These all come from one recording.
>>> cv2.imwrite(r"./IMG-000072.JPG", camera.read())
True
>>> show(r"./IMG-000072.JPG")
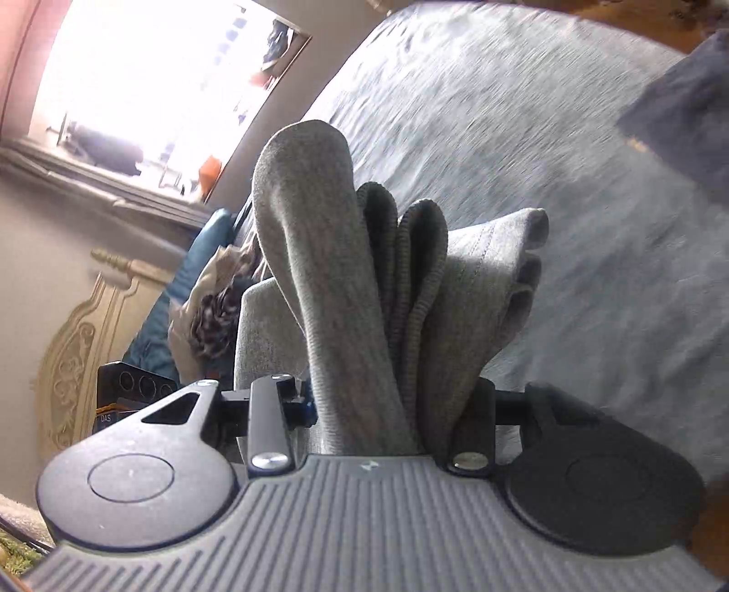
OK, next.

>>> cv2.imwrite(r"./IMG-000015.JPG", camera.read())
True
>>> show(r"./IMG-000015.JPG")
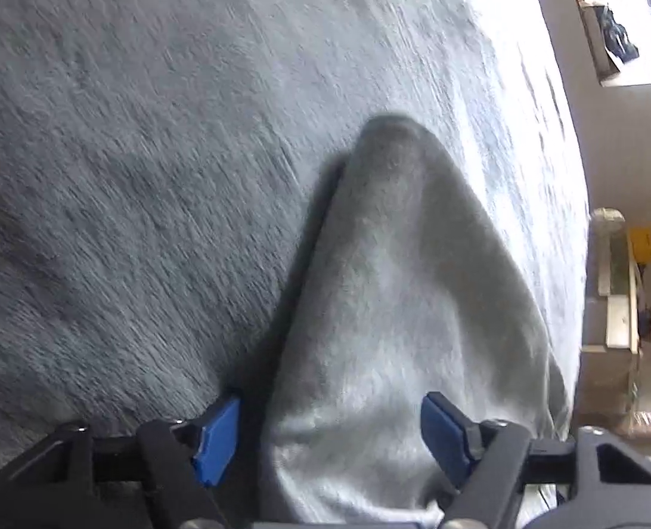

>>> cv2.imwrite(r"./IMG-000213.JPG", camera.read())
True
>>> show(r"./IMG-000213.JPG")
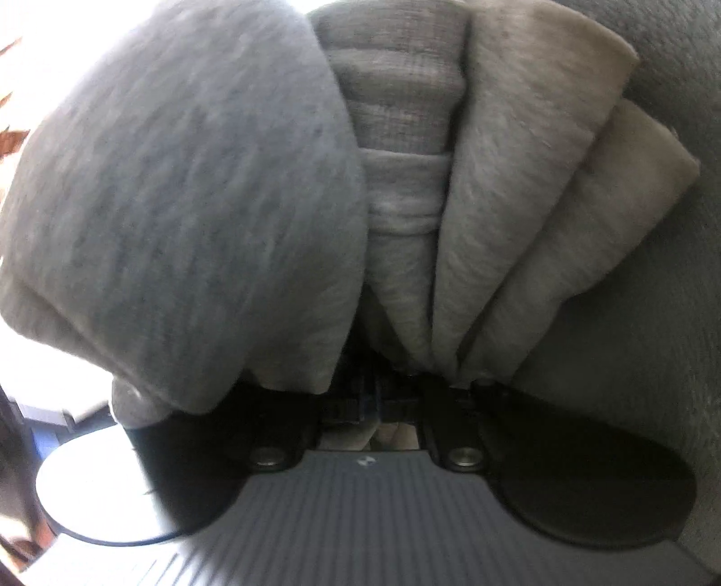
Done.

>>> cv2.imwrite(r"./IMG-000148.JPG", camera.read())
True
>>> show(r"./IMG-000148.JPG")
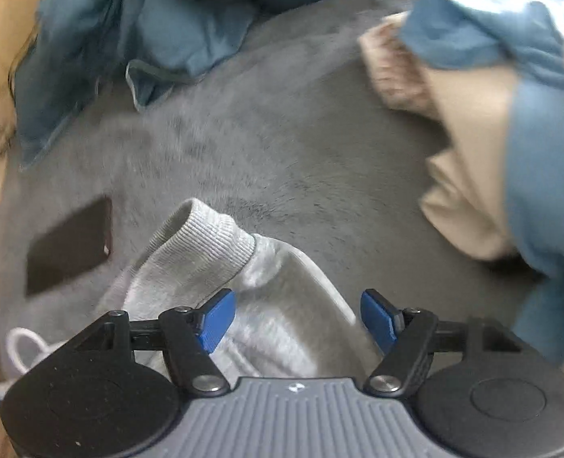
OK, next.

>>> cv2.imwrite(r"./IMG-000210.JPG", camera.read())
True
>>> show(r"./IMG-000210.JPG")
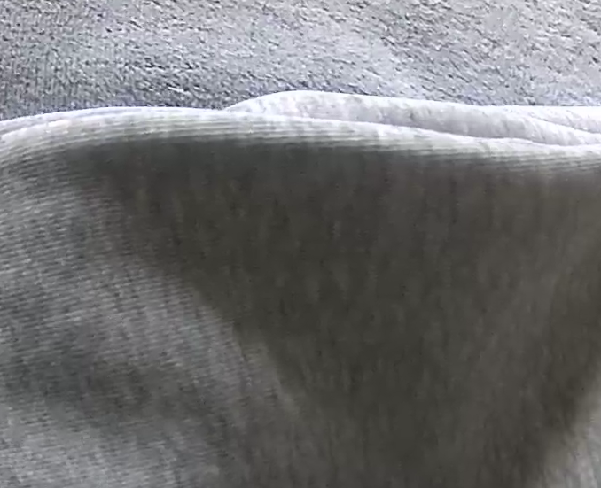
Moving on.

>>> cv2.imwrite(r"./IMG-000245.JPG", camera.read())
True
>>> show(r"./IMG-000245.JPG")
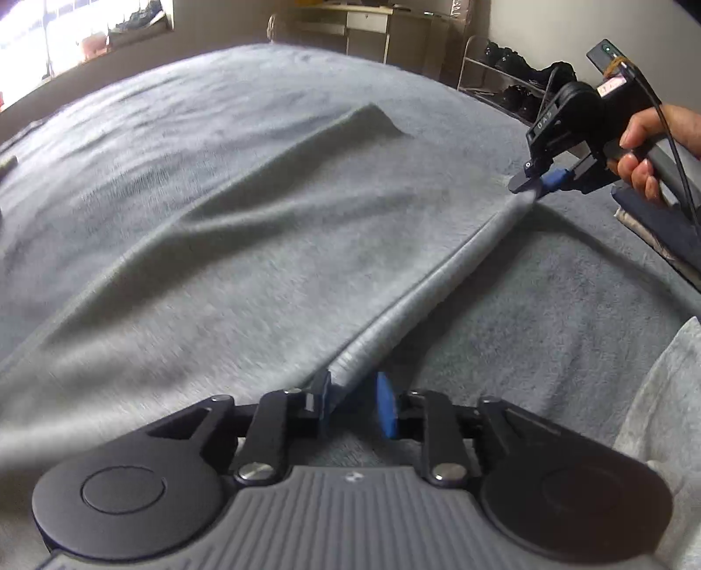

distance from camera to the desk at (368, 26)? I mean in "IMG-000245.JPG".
50.7 inches
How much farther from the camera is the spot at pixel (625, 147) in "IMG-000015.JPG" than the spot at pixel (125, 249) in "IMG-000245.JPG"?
53.4 inches
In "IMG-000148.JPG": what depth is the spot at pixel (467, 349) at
2.5 inches
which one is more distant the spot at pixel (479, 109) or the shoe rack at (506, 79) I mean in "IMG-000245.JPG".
the shoe rack at (506, 79)
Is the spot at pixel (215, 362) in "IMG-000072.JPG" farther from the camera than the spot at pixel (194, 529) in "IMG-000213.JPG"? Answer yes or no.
yes
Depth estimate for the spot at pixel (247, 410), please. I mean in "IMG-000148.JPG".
2.0 inches
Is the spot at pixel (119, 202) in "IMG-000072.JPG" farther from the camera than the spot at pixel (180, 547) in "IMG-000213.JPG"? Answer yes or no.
yes
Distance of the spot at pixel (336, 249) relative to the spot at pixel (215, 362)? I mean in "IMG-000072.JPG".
40.1 inches
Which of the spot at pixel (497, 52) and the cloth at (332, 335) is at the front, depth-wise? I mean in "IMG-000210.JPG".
the cloth at (332, 335)
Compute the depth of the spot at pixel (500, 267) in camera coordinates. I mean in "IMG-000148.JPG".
6.5 inches
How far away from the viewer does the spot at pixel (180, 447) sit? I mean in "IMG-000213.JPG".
2.3 inches
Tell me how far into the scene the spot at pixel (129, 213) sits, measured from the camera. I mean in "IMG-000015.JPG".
4.8 inches
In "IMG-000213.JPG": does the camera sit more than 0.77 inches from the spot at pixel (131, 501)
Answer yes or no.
yes
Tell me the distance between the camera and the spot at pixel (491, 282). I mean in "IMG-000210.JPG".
5.2 inches
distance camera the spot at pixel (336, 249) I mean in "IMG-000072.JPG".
3.5 inches
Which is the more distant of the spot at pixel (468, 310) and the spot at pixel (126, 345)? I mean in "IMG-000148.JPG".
the spot at pixel (468, 310)
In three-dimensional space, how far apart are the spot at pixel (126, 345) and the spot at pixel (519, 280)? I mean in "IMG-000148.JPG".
8.7 inches
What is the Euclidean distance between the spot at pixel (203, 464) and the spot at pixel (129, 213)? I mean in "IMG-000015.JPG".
2.9 inches
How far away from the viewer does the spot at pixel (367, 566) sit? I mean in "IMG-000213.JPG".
1.4 inches
